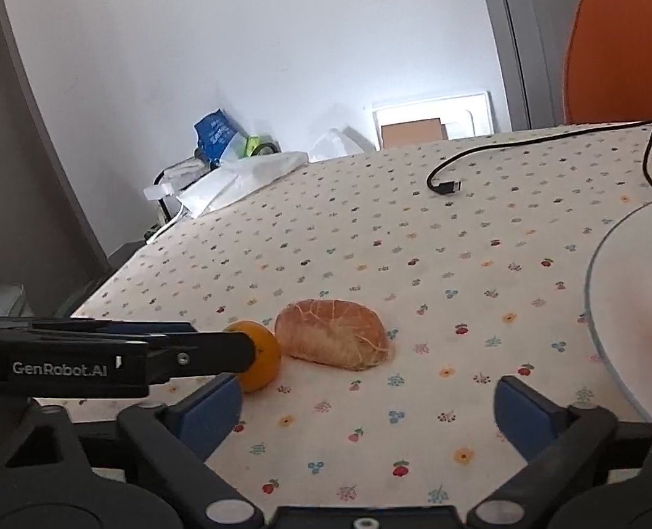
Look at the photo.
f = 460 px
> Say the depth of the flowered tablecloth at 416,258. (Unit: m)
~0.31 m
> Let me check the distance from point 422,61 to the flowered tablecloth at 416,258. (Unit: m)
~1.53 m
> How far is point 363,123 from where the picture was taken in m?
~1.83 m
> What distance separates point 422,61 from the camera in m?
~1.60 m
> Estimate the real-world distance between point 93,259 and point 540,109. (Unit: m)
~2.59 m
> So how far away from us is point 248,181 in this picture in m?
~0.54 m
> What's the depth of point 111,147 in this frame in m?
~2.42 m
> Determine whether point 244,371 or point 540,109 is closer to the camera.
point 244,371
